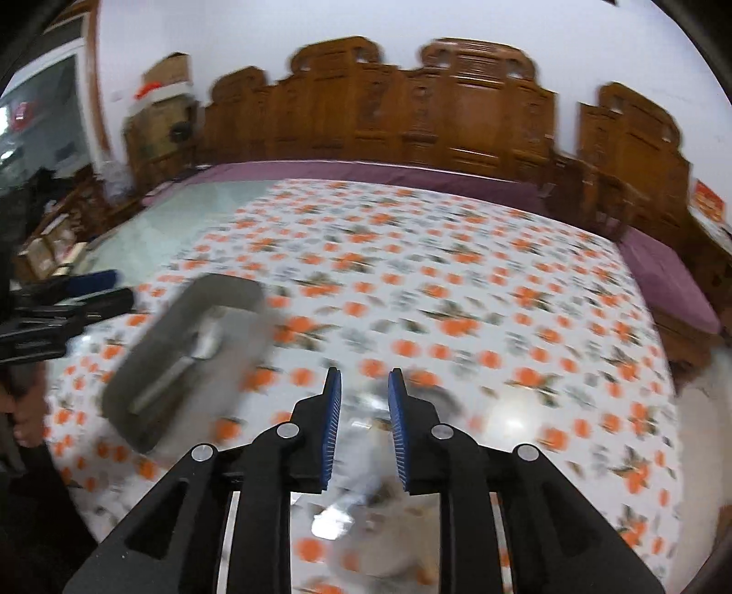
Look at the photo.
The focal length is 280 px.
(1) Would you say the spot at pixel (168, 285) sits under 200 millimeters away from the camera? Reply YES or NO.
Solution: NO
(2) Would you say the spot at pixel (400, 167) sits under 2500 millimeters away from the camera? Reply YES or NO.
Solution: YES
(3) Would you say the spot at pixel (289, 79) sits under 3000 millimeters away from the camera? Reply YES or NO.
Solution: YES
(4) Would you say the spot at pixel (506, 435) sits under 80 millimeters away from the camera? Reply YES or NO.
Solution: NO
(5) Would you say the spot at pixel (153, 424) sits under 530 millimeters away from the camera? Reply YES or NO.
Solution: YES
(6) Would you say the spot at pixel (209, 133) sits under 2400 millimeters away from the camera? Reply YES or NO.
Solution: YES
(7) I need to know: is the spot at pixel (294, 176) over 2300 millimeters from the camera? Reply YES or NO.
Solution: NO
